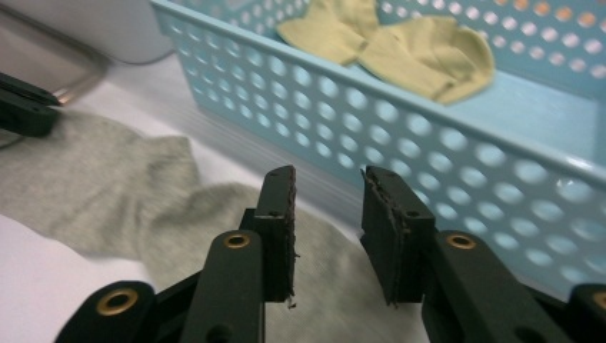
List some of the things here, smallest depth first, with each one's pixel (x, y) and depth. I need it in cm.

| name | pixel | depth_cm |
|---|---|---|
| light blue plastic basket | [518, 165] | 11.9 |
| gray cloth | [95, 185] | 18.6 |
| yellow cloth | [438, 59] | 26.0 |
| yellow cloth | [333, 30] | 29.0 |

